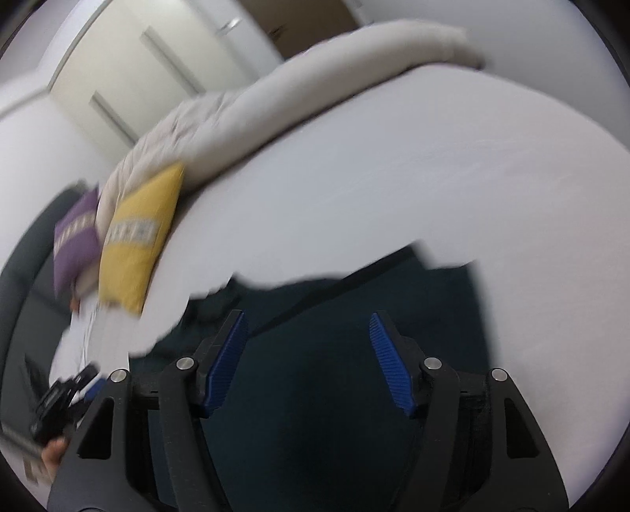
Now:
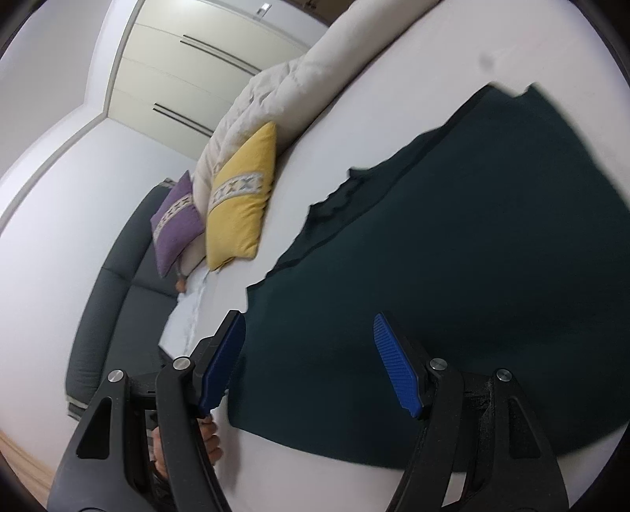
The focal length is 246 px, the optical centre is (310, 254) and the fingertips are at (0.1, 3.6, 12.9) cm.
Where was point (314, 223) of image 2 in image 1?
[190, 321]
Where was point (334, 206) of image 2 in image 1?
[211, 312]
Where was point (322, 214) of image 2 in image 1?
[201, 314]
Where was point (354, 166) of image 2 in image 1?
[238, 272]
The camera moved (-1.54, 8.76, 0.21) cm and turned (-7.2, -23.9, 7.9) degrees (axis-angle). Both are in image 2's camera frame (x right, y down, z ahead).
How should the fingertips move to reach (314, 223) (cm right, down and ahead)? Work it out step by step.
Same point in image 1: (190, 321)
Lens distortion: too large to triangulate
Depth ≈ 25.7 cm
Right of the camera = (x - centre x) × depth / focal length = (314 - 310) × 25.7 / 246 = 0.4 cm
Down from the camera = (y - centre y) × depth / focal length = (223 - 254) × 25.7 / 246 = -3.2 cm
Offset = (right, down, depth) - fingertips = (0.4, -3.2, 25.7) - (0.1, 3.6, 12.9) = (0.3, -6.8, 12.8) cm
Between the fingers? no
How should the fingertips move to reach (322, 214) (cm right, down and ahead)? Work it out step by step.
Same point in image 1: (201, 314)
Lens distortion: too large to triangulate
Depth ≈ 24.7 cm
Right of the camera = (x - centre x) × depth / focal length = (322 - 310) × 24.7 / 246 = 1.2 cm
Down from the camera = (y - centre y) × depth / focal length = (214 - 254) × 24.7 / 246 = -4.0 cm
Offset = (right, down, depth) - fingertips = (1.2, -4.0, 24.7) - (0.1, 3.6, 12.9) = (1.1, -7.6, 11.8) cm
Between the fingers? no
